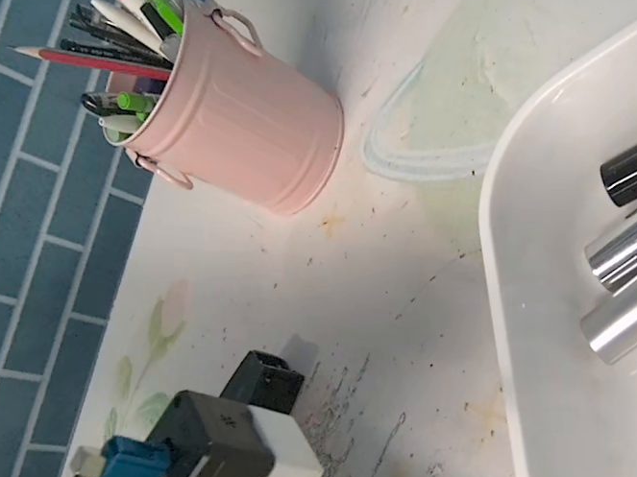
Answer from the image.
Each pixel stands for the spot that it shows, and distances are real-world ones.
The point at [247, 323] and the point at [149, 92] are 16 cm apart.
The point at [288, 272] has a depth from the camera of 47 cm.
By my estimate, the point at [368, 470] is 36 cm from the camera.
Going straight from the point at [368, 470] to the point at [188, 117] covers 22 cm.
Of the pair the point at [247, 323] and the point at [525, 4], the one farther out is the point at [247, 323].
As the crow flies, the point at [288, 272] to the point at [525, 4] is 23 cm.
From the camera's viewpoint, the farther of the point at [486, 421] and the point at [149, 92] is the point at [149, 92].
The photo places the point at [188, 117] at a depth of 42 cm.
